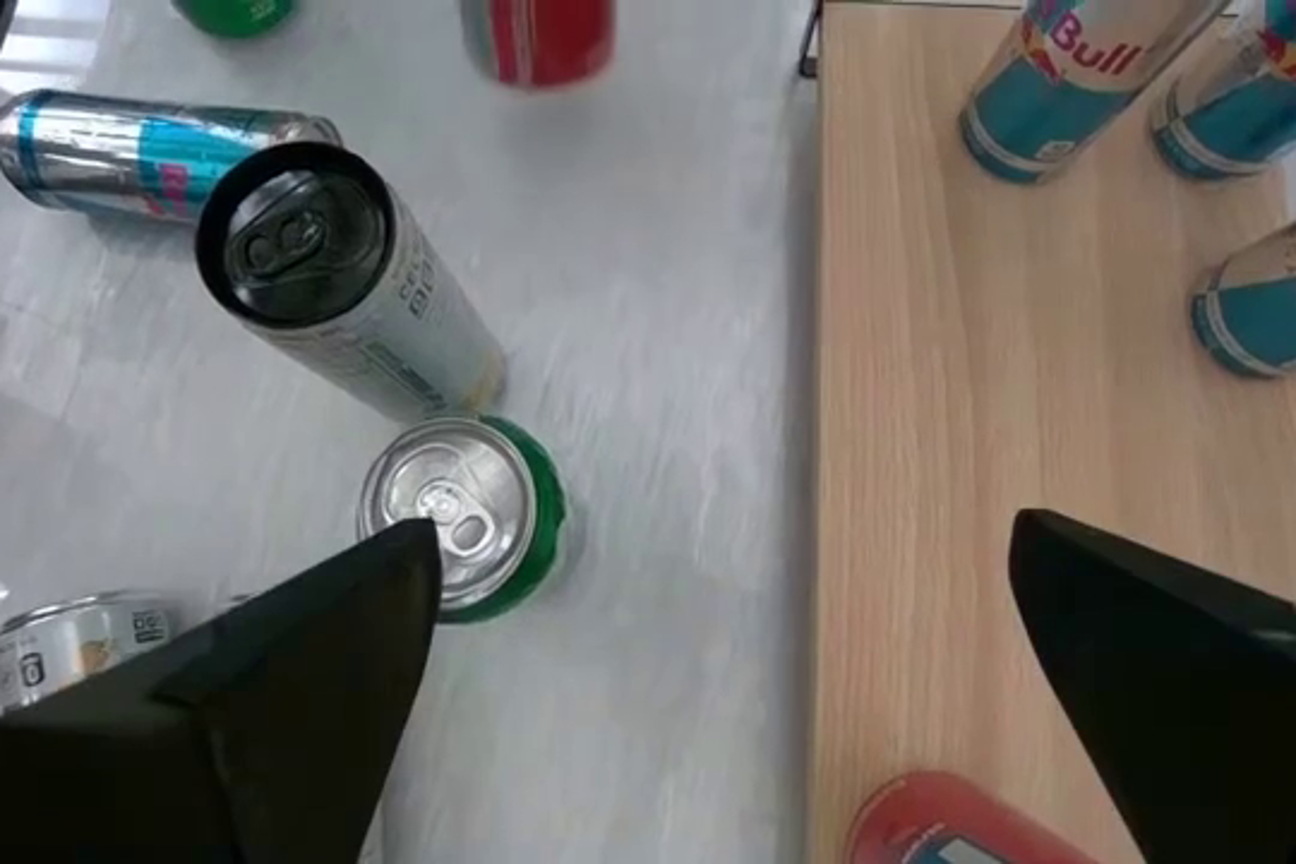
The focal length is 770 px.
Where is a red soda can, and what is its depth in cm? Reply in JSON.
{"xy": [538, 39], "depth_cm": 31.1}
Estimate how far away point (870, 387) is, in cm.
31.4
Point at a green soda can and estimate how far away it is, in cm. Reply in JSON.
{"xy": [464, 476], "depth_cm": 22.7}
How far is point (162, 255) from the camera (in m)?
0.374
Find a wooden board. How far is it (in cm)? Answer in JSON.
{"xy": [1023, 392], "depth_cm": 31.4}
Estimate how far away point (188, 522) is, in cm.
34.8
